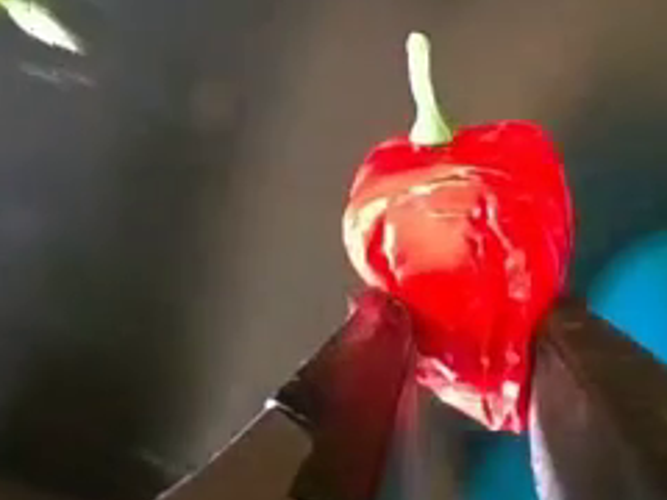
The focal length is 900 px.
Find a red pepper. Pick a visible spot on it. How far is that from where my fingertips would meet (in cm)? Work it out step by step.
Where the fingertips would meet: at (475, 339), depth ≈ 11.0 cm
Red pepper: at (457, 215), depth ≈ 10.1 cm
Ahead = object depth − fingertip depth = 10.1 − 11.0 = -0.9 cm
Right of the fingertips ≈ -0.3 cm
Down from the fingertips ≈ -1.5 cm
Total distance = √(ahead² + right² + down²) = √((-0.9)² + (-0.3)² + (-1.5)²) = 1.8 cm
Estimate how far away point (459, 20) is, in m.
0.18
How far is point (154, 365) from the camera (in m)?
0.23
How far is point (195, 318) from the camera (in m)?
0.22
